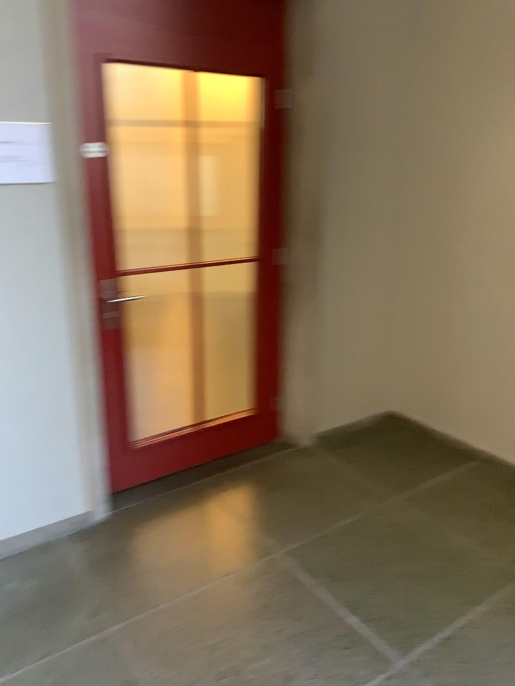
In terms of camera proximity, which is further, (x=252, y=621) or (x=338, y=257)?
(x=338, y=257)

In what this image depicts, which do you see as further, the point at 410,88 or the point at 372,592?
the point at 410,88

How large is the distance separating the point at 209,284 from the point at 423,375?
1375 millimetres

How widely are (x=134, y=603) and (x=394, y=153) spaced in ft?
8.54

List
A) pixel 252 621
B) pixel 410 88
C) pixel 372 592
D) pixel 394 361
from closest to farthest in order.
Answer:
1. pixel 252 621
2. pixel 372 592
3. pixel 410 88
4. pixel 394 361

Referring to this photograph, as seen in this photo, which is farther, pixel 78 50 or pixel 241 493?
pixel 241 493

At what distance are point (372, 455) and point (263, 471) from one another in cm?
65

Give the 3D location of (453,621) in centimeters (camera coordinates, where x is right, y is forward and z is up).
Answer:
(71, 206, -103)

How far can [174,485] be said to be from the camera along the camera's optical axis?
9.59 ft

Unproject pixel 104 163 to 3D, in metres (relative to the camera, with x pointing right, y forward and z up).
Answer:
(-0.65, 2.43, 0.73)

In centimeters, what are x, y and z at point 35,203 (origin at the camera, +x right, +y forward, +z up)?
(-84, 215, 50)

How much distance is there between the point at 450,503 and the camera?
2773mm

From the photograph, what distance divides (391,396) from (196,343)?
135 cm

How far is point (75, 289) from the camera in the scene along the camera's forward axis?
249 cm

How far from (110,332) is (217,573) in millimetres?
1167

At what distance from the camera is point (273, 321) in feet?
10.3

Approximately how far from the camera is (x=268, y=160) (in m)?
2.91

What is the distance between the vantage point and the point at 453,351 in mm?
3127

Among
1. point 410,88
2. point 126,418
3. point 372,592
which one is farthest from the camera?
point 410,88

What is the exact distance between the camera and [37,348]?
7.53ft

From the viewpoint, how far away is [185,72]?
8.41 ft

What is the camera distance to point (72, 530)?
100.0 inches

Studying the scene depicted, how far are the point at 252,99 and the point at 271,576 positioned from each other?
2189 millimetres
